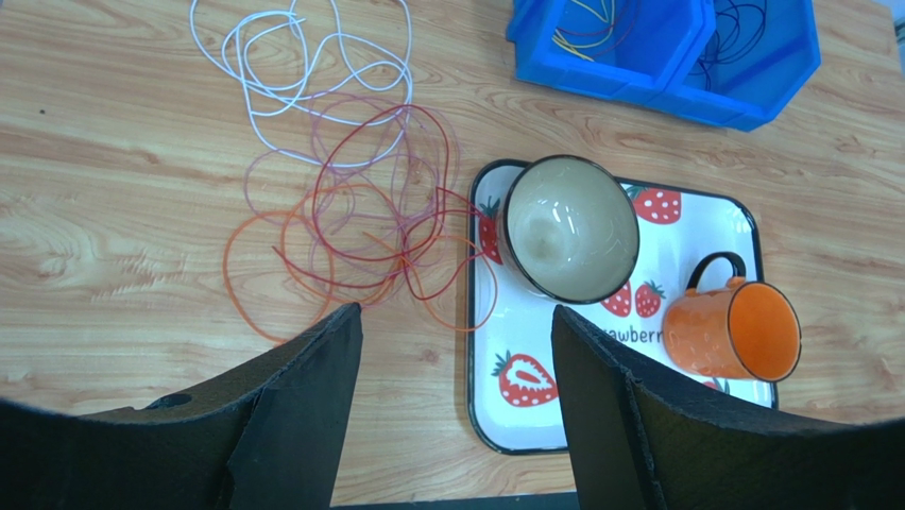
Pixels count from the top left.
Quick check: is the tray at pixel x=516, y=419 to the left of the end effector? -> no
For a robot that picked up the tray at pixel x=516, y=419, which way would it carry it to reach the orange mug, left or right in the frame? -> right
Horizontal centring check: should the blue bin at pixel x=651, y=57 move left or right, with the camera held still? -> left
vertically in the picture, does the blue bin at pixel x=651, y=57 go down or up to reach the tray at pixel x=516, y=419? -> down
